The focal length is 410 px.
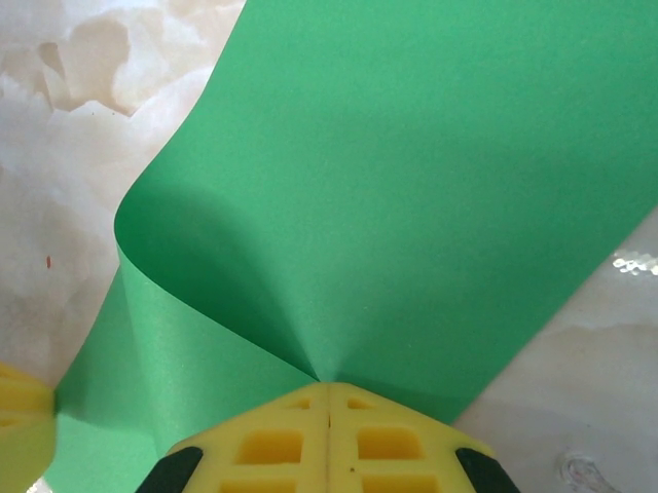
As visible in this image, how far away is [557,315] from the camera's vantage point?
76 millimetres

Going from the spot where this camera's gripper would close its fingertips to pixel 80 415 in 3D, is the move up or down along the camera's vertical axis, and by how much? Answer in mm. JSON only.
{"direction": "down", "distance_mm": 18}

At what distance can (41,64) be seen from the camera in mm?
127

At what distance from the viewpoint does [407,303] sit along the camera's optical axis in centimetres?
8.6

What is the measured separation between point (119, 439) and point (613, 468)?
0.423ft

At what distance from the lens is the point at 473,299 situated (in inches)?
3.19

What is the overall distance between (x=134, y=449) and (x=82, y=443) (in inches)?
0.91

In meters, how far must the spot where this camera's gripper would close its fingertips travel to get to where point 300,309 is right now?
0.023

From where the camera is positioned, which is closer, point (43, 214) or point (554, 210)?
point (554, 210)

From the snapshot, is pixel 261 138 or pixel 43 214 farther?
pixel 43 214

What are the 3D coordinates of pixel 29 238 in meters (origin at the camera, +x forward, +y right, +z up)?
(0.136, -0.102, 0.004)

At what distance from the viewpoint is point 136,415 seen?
0.120 meters

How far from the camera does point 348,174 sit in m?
0.089

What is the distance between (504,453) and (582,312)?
33 mm

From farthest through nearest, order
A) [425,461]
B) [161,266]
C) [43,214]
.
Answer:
[43,214]
[161,266]
[425,461]

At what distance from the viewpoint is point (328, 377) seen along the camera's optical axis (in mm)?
93

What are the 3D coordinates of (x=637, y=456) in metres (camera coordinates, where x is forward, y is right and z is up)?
(0.073, 0.056, -0.037)

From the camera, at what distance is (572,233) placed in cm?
7.4

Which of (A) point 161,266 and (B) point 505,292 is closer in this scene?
(B) point 505,292

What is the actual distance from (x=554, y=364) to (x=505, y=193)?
0.034 meters

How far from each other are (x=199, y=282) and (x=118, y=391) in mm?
50

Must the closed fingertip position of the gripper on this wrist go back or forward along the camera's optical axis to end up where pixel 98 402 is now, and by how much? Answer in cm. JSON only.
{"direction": "forward", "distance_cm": 3.3}

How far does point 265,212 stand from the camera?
0.315ft

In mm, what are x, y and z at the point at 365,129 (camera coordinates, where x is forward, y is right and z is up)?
(87, 8, 26)

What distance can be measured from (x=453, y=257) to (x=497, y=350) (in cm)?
2.0

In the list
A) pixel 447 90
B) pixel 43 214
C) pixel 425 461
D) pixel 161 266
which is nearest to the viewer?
pixel 425 461

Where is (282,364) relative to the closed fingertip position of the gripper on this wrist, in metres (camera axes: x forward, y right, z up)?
(0.004, -0.012, 0.008)
